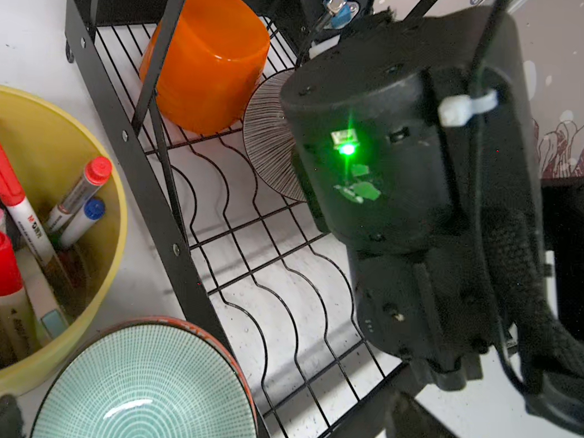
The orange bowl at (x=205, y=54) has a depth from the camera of 29.7 cm.
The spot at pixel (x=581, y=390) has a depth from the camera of 13.6 cm.
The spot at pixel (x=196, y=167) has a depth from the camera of 35.8 cm.
